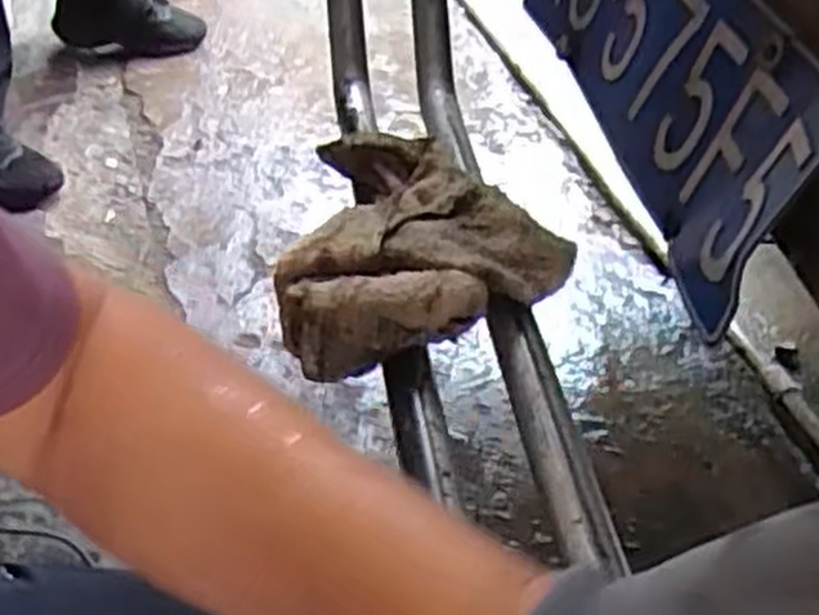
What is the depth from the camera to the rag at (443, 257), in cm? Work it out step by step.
Edges: (278, 259), (576, 257)
Physical size parallel to the image plane ≈ 20.2 cm
Size in pixels = sqrt((576 - 278)^2 + (259 - 257)^2) = 298 px
Focal length ≈ 960 px
Distance = focal length * physical size / size in pixels = 960 * 20.2 / 298 = 65.1 cm
